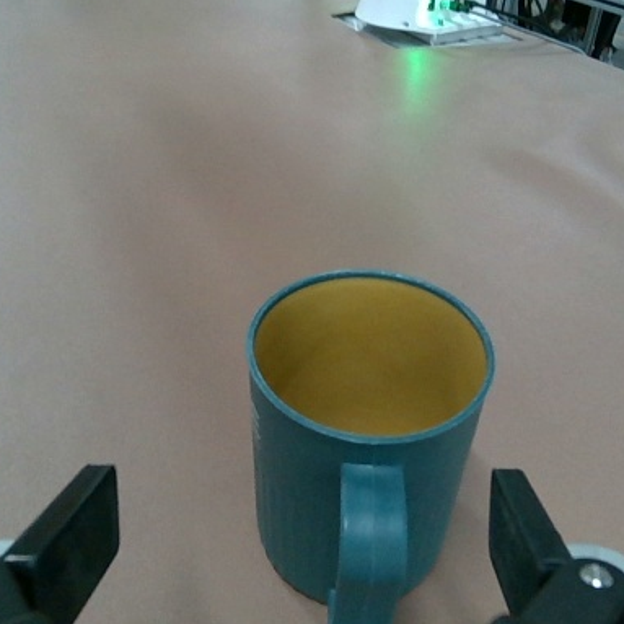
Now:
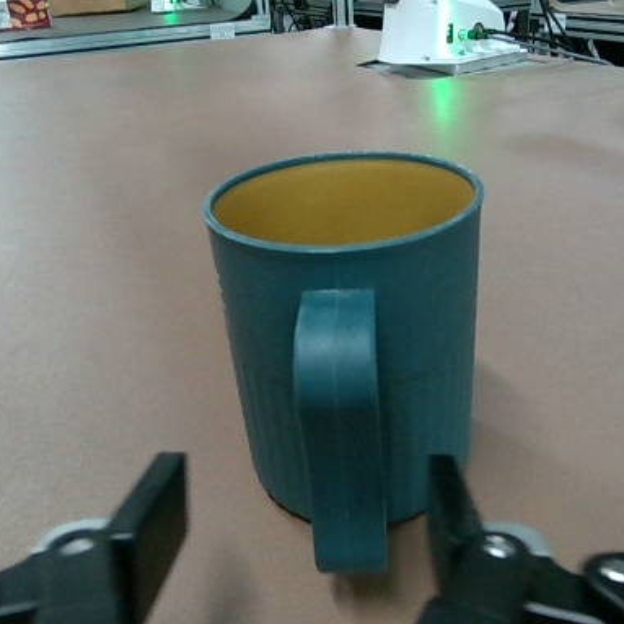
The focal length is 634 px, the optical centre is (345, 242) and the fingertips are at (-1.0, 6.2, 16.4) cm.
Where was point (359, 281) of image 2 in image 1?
[391, 458]
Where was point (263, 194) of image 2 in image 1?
[294, 319]
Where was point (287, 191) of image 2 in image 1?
[315, 313]
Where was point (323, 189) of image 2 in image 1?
[346, 309]
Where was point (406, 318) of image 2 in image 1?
[424, 476]
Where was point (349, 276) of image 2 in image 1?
[383, 455]
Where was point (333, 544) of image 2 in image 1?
out of view
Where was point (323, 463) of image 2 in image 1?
[349, 606]
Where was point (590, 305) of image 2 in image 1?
[549, 372]
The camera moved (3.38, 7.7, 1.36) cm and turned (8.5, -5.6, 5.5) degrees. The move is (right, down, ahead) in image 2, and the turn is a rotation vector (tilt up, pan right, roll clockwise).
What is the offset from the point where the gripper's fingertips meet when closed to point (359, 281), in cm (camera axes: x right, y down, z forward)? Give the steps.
In image 1: (391, 458)
Lens distortion: small
With the camera's turn undone = (391, 458) rotated by (-8.5, 5.6, -5.5) degrees = (486, 564)
Disparity in y = 564 − 281 = 283 px
Pixels from centre = 564 − 242 = 322 px
Depth = (focal length × move down − pixels from centre × move ahead) / disparity = (634 × 7.7 − 322 × 1.36) / 283 = (4881.8 − 437.92) / 283 = 4443.88 / 283 = 15.7 cm
Right of the camera = (x − centre x) × depth / focal length = (359 − 345) × 15.7 / 634 = 0.3 cm
Down from the camera = (y − centre y) × depth / focal length = (281 − 242) × 15.7 / 634 = 1.0 cm
Offset = (right, down, depth) − fingertips = (0.3, 1.0, 15.7) − (-1.0, 6.2, 16.4) = (1.3, -5.2, -0.7) cm
Is that point where the fingertips would close? no
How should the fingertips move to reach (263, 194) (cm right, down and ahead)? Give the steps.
In image 1: (294, 319)
Lens distortion: small
With the camera's turn undone = (294, 319) rotated by (-8.5, 5.6, -5.5) degrees = (368, 418)
Disparity in y = 418 − 194 = 224 px
Pixels from centre = 418 − 242 = 176 px
Depth = (focal length × move down − pixels from centre × move ahead) / disparity = (634 × 7.7 − 176 × 1.36) / 224 = (4881.8 − 239.36) / 224 = 4642.44 / 224 = 20.7 cm
Right of the camera = (x − centre x) × depth / focal length = (263 − 345) × 20.7 / 634 = -2.7 cm
Down from the camera = (y − centre y) × depth / focal length = (194 − 242) × 20.7 / 634 = -1.6 cm
Offset = (right, down, depth) − fingertips = (-2.7, -1.6, 20.7) − (-1.0, 6.2, 16.4) = (-1.7, -7.8, 4.3) cm
Is that point where the fingertips would close? no
